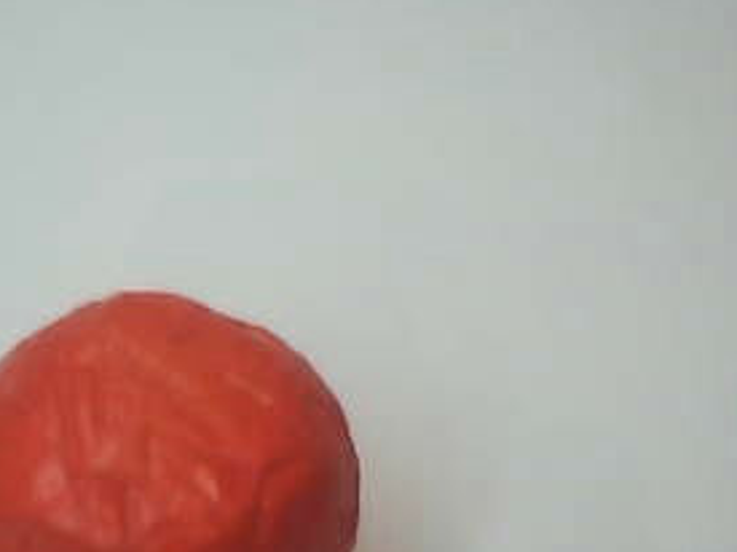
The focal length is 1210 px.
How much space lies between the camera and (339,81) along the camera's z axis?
37.7 centimetres

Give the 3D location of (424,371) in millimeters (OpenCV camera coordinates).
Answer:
(14, 23, 299)

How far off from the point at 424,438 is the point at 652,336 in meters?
0.079

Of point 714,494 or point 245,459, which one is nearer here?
point 245,459

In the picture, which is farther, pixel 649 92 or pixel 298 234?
pixel 649 92

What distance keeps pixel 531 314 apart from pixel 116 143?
12.2 cm

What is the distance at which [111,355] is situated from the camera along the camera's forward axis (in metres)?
0.195

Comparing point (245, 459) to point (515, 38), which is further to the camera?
point (515, 38)

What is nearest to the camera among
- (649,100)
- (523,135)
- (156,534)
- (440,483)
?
(156,534)

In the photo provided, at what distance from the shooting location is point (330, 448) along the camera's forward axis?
0.200 meters

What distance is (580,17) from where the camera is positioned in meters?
0.436

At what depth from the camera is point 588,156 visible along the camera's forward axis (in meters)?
0.378

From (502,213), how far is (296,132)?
6.4cm

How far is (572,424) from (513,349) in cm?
2.5

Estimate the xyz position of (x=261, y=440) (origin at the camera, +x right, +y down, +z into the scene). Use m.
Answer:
(-0.017, 0.026, 0.189)

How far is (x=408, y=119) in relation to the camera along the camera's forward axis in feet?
1.219

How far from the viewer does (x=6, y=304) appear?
284 millimetres

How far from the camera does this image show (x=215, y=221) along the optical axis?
32.1cm

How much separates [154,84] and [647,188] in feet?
0.497

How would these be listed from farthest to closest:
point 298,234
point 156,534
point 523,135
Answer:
point 523,135
point 298,234
point 156,534

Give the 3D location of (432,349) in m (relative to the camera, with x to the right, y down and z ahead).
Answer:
(0.016, 0.018, 0.305)

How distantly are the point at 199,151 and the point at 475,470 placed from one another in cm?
12.2

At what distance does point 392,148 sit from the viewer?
14.16 inches
